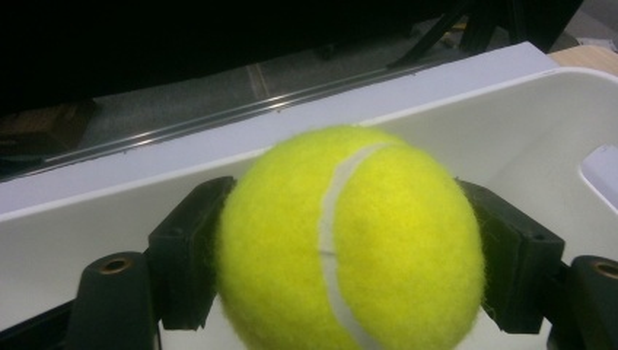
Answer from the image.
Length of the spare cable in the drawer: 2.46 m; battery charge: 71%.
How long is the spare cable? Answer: The spare cable is 2.46 m long.
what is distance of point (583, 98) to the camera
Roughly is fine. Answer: It's about 5 inches away.
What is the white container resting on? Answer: The white container appears to be on a table or similar surface.
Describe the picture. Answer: A fuzzy yellow-green tennis ball with a white seam sits between two black gripper fingers, with a white plastic container behind it and a dark floor area beyond.
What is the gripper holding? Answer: A yellow-green tennis ball
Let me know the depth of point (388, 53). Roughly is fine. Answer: It's roughly 52 inches from the lens.
